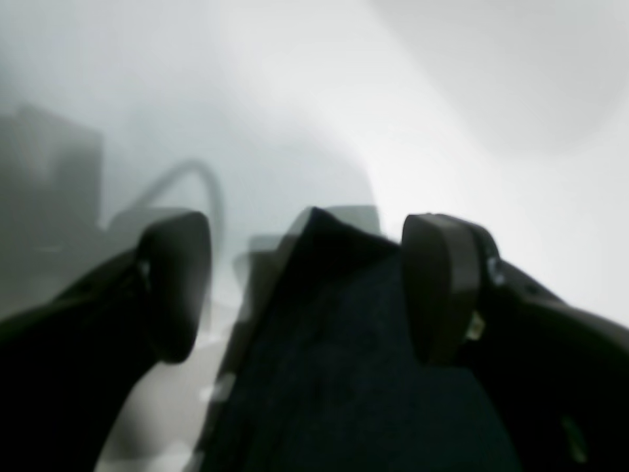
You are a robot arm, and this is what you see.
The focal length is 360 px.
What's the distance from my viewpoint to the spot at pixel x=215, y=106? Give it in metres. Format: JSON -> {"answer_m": 0.109}
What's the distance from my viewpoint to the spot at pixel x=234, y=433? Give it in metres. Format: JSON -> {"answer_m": 0.126}
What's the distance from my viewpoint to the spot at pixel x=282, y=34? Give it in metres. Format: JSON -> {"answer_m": 0.109}
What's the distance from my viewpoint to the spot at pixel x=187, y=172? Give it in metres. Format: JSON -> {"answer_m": 0.111}
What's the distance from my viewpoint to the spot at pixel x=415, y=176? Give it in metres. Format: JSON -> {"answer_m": 0.124}
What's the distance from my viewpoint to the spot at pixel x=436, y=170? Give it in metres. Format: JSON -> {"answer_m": 0.125}
